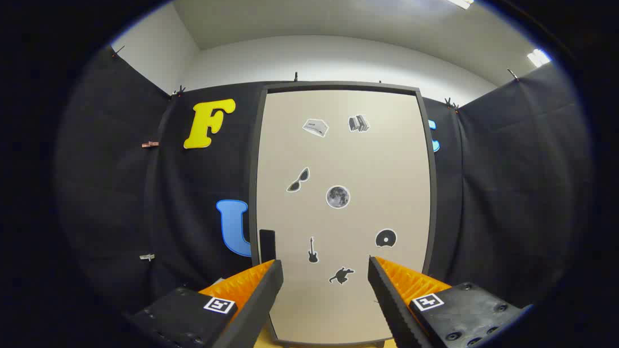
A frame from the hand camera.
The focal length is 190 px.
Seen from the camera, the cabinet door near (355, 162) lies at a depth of 29.5cm.
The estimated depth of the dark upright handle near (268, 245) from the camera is 29.3cm.
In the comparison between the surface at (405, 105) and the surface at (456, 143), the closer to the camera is the surface at (405, 105).
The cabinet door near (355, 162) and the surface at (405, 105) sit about 16.8cm from each other.
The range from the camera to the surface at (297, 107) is 32.0cm.
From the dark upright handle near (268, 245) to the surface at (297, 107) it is 28.6cm.
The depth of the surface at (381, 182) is 28.5cm.
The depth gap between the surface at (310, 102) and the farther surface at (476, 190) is 41.6cm.
